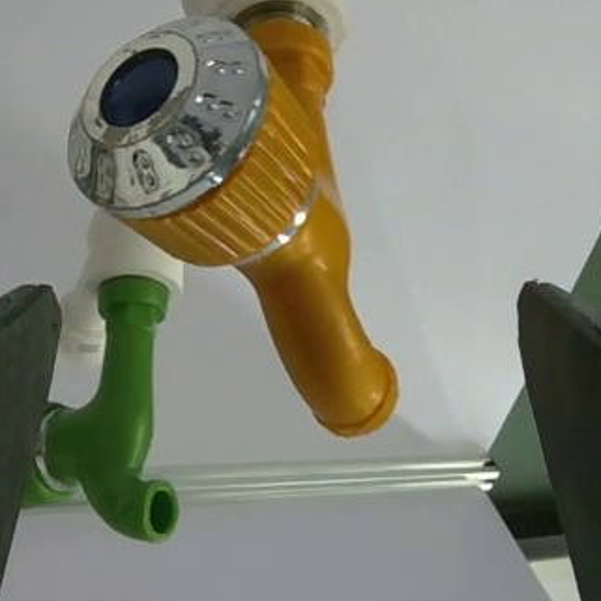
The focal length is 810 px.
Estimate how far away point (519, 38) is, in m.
0.701
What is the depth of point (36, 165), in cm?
62.7
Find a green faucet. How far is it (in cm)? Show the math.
Location: (96, 437)
Edge pixels: (99, 513), (158, 283)
Size in pixels = √((158 - 99)² + (513 - 283)²) = 237 px
Actual size ≈ 8.8 cm
Depth = focal length × actual size / size in pixels = 810 × 8.8 / 237 = 30.1 cm
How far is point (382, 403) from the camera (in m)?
0.177
